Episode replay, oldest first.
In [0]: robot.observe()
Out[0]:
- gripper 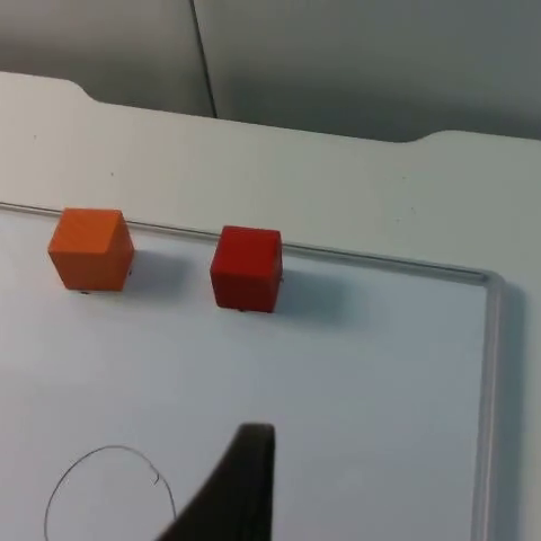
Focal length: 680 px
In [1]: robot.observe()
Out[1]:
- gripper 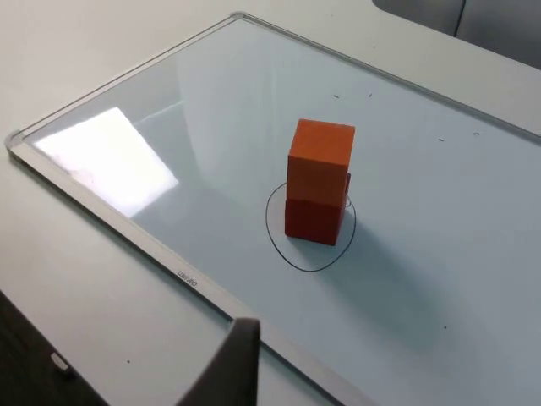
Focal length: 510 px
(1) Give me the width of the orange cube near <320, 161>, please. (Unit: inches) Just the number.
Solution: 2
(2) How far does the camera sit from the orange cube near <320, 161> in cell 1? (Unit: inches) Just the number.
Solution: 16
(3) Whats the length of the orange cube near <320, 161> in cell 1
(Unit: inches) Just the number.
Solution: 3
